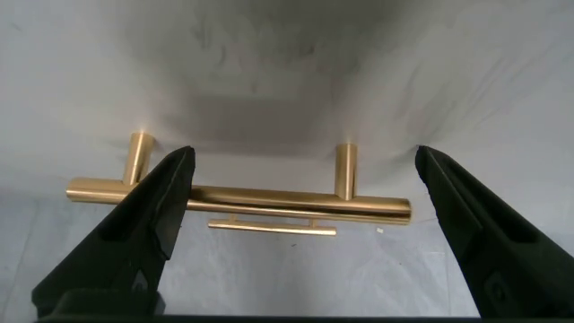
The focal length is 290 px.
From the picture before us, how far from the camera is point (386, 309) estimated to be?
48.7 cm

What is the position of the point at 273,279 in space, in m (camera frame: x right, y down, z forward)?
(-0.018, 0.207, 0.507)

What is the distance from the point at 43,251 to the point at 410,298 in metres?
0.664

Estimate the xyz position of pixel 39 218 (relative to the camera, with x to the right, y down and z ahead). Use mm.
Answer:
(-469, 111, 554)

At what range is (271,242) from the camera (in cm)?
52.1

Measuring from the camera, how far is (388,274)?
0.501m

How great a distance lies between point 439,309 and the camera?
483 millimetres

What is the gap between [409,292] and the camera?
1.613 feet

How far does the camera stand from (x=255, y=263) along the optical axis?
0.515m

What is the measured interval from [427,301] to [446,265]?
69 millimetres

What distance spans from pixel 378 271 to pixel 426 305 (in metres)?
0.094

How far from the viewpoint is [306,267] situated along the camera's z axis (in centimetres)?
50.9

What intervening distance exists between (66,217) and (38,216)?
5.9cm

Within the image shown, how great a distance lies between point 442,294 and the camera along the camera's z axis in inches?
19.24

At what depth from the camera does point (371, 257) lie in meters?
0.508

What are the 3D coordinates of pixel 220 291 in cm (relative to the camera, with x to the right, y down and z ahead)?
(-11.2, 22.7, 50.7)

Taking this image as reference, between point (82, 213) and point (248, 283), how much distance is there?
34.5 centimetres

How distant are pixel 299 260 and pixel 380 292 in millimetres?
148
